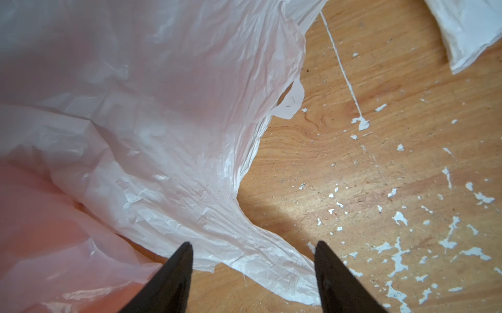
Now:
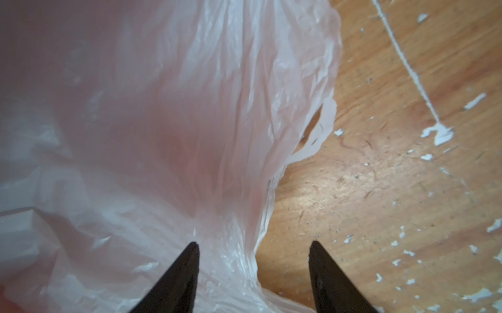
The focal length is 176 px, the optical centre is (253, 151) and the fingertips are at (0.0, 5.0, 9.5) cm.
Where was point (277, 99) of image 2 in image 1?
[271, 74]
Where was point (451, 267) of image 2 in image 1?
[365, 221]
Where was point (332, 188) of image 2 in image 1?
[296, 147]
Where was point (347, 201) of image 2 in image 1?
[304, 158]
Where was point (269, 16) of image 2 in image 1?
[274, 32]
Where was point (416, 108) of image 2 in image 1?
[349, 104]
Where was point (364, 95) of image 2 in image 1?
[321, 90]
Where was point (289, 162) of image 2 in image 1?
[272, 113]
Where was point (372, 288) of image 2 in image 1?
[314, 230]
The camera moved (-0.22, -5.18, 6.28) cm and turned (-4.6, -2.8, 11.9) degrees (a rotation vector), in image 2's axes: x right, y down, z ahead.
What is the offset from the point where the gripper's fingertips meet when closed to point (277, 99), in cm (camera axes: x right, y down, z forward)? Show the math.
In image 1: (271, 74)
Lens distortion: small, but non-square pixels can throw off triangulation
Depth by eye ≈ 10.0 cm
Right of the camera ≈ 1.3 cm
Down from the camera ≈ -2.8 cm
From the fingertips = (right, down, depth) - fingertips = (1.3, -2.8, 10.0) - (0.0, 5.0, 9.5) = (1.3, -7.8, 0.5) cm
Between the fingers? no
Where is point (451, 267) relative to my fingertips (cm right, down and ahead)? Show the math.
In image 1: (365, 221)
Lens distortion: small
Without the rotation = (365, 221) rotated by (4.6, 2.8, -11.9) degrees = (386, 182)
Disparity in y = 182 - 267 = -85 px
Pixels from centre = 182 - 151 = 31 px
Depth = (focal length × move down - pixels from centre × move ahead) / disparity = (176 × (-5.18) - 31 × 6.28) / (-85) = (-911.68 - 194.68) / (-85) = -1106.36 / (-85) = 13.0 cm
Right of the camera ≈ 14.6 cm
Down from the camera ≈ 8.1 cm
From the fingertips = (right, down, depth) - fingertips = (14.6, 8.1, 13.0) - (0.0, 5.0, 9.5) = (14.6, 3.1, 3.5) cm
Between the fingers? no
